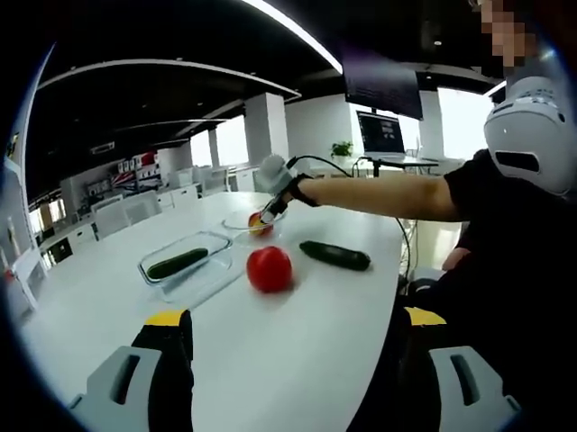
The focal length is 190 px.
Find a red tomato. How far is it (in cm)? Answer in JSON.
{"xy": [269, 269], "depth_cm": 28.2}
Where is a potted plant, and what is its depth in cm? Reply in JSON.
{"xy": [341, 152], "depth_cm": 271.7}
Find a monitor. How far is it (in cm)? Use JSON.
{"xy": [380, 83], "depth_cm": 70.2}
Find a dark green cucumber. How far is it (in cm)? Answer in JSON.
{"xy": [331, 254], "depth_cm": 35.3}
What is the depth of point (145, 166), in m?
6.095
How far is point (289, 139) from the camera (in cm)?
506.7
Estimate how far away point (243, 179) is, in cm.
313.9
